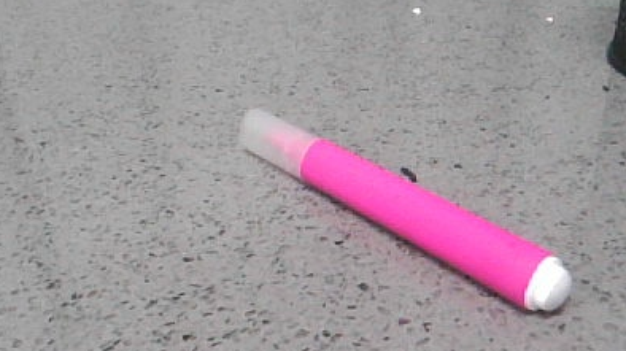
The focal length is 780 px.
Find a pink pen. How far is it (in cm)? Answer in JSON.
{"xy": [407, 208], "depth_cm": 22.7}
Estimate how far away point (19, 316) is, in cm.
21.2
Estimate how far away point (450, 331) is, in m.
0.201
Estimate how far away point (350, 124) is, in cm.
30.0
